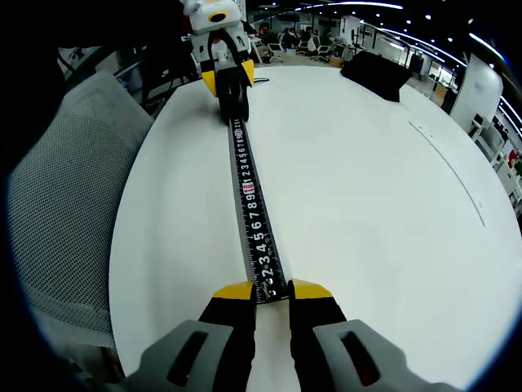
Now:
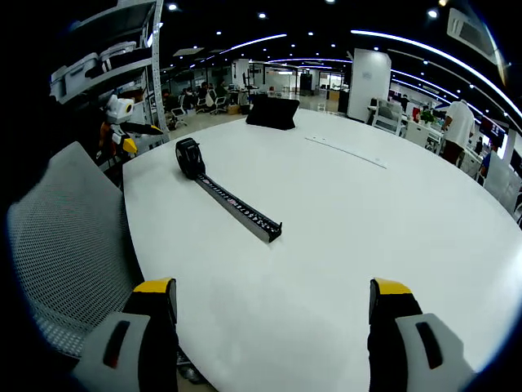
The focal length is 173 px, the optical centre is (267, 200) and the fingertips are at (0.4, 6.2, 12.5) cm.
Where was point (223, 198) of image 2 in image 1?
[241, 174]
